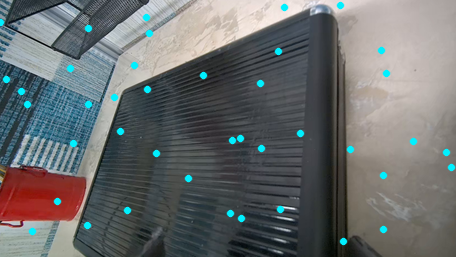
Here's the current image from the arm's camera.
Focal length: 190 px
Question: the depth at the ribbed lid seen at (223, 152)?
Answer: 5.8 inches

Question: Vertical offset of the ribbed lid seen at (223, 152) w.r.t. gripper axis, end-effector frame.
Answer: Up by 0.6 inches

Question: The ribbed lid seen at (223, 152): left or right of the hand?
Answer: Left

